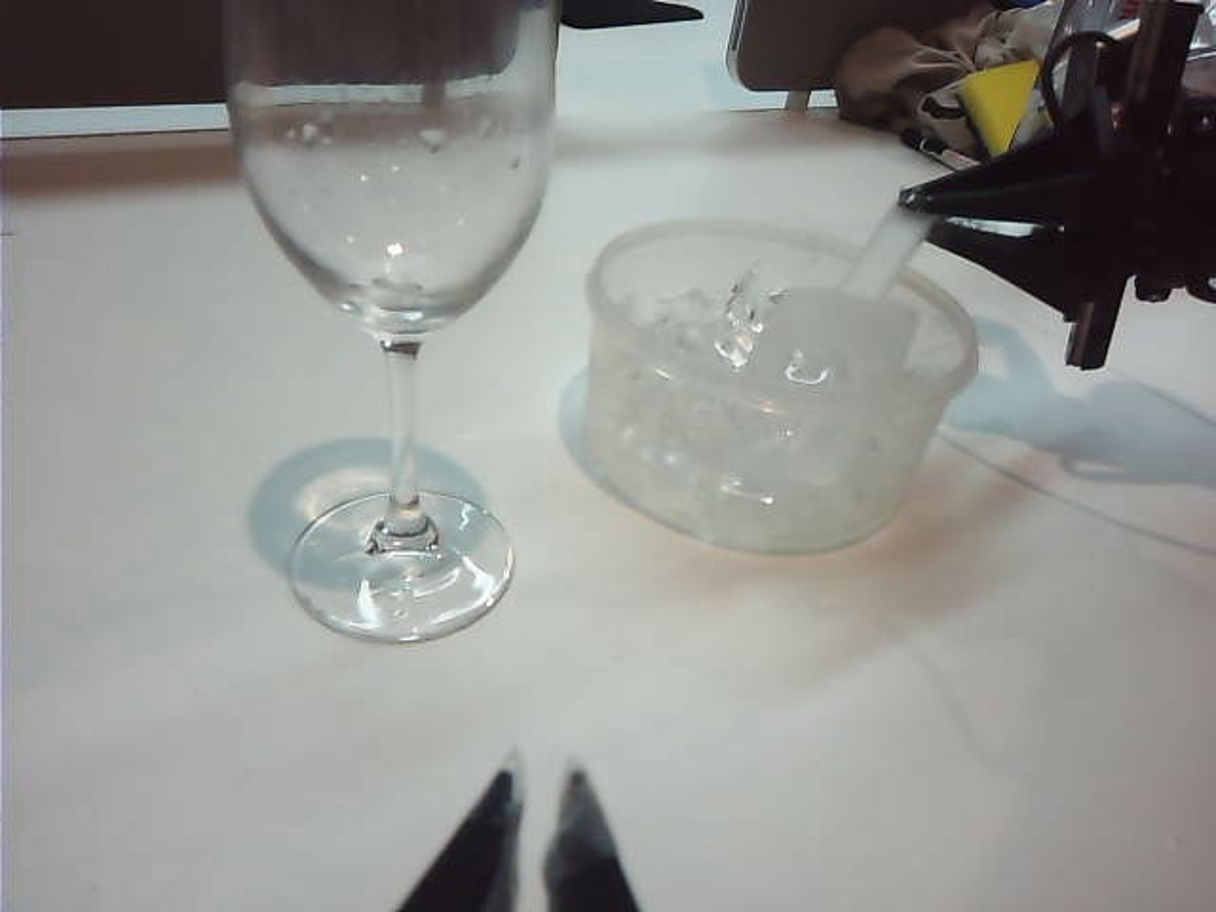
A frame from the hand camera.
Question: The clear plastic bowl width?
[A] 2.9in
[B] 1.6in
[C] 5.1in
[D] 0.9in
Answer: [C]

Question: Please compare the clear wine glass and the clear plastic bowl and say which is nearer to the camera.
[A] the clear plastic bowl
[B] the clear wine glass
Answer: [B]

